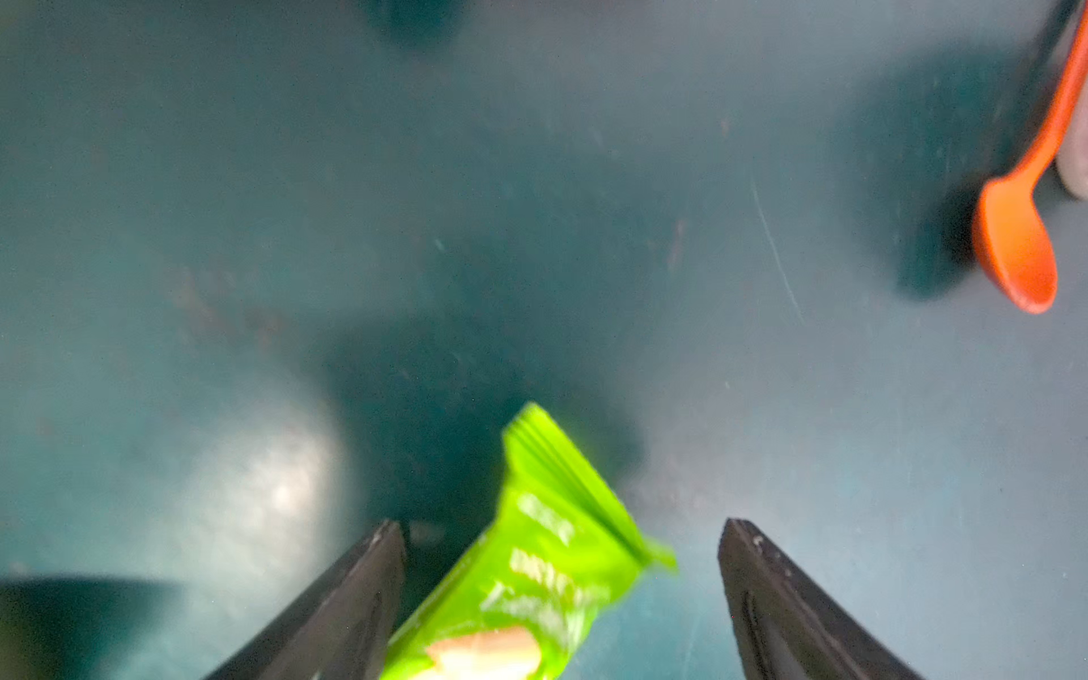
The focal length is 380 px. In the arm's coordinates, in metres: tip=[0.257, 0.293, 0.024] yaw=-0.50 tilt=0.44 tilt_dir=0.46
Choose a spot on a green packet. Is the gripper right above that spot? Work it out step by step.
Green packet: at (561, 553)
Where the gripper would land: (554, 550)
Offset right in the picture ≈ -0.001 m
Offset up in the picture ≈ 0.003 m
Picture right, in the arm's axes = (cos(yaw), sin(yaw)) = (cos(-0.50), sin(-0.50)) = (0.878, -0.479)
Picture up, in the arm's axes = (-sin(yaw), cos(yaw)) = (0.479, 0.878)
Move = offset right * picture right + offset up * picture up = -0.001 * (0.878, -0.479) + 0.003 * (0.479, 0.878) = (0.001, 0.003) m
Target = tip + move = (0.257, 0.293) + (0.001, 0.003) = (0.258, 0.296) m
Length of the move = sqrt(0.001^2 + 0.003^2) = 0.003 m
Lined up (within 0.02 m)? 0.003 < 0.02, so yes
